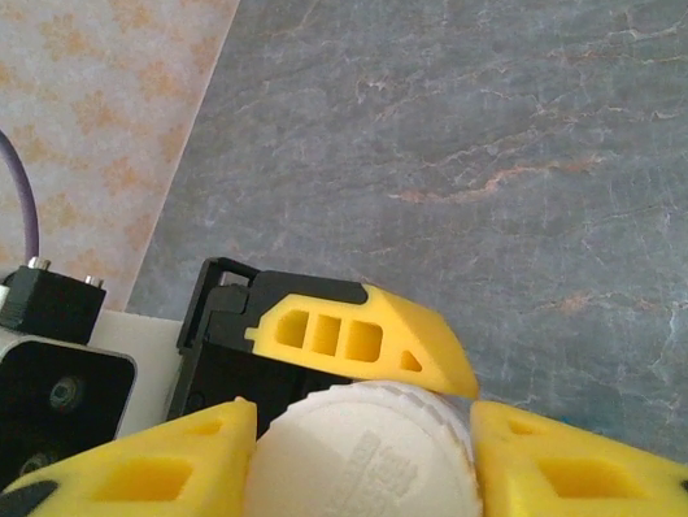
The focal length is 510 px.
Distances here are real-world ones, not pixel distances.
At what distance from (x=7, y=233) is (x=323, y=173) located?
1.411ft

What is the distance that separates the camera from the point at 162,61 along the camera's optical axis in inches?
27.95

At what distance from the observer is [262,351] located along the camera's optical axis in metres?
0.155

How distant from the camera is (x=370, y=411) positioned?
0.084 m

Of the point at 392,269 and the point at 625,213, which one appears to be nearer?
the point at 625,213

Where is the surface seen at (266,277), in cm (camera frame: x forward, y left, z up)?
(16.5, 2.5, -0.6)

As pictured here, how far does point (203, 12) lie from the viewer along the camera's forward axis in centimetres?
72.2

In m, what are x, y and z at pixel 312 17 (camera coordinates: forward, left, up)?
(0.570, 0.036, 0.276)

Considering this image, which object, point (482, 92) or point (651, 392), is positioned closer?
point (651, 392)

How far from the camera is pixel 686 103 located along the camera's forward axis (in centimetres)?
32.1

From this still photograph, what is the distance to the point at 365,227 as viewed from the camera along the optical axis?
0.475m

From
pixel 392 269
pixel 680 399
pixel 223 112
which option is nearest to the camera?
pixel 680 399

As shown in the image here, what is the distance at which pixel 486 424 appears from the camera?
0.081 metres

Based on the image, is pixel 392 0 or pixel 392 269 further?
pixel 392 0

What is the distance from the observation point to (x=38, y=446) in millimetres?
124

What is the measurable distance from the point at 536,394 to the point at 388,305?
0.264 metres

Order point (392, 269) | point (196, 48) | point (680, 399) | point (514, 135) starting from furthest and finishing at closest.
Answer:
point (196, 48) > point (392, 269) > point (514, 135) > point (680, 399)

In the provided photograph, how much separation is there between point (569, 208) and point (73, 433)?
1.098 ft

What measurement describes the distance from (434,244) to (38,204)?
532 millimetres

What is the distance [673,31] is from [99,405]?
1.320ft

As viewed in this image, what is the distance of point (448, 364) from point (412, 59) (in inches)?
16.16

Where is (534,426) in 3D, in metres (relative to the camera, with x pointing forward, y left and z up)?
(0.079, -0.030, -0.026)

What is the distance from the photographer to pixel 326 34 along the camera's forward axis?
0.551m
